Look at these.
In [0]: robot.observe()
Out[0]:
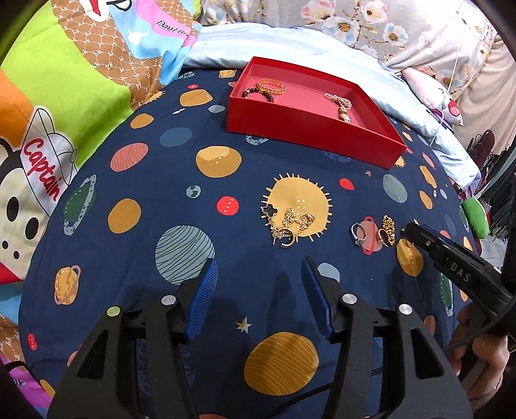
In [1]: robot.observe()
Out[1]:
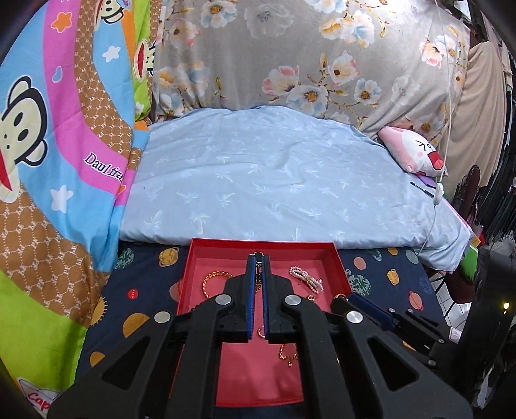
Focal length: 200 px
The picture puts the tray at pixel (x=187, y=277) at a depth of 26.1 cm.
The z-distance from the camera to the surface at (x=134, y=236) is 31.0 cm.
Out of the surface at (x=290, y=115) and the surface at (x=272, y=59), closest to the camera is the surface at (x=272, y=59).
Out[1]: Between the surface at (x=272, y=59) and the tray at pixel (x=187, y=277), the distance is 95.6 cm.
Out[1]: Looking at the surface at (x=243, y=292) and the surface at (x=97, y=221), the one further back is the surface at (x=97, y=221).
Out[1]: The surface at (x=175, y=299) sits 26.2 cm from the camera.
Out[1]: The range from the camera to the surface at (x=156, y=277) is 28.5 cm.
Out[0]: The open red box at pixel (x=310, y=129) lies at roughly 21.4 cm from the camera.
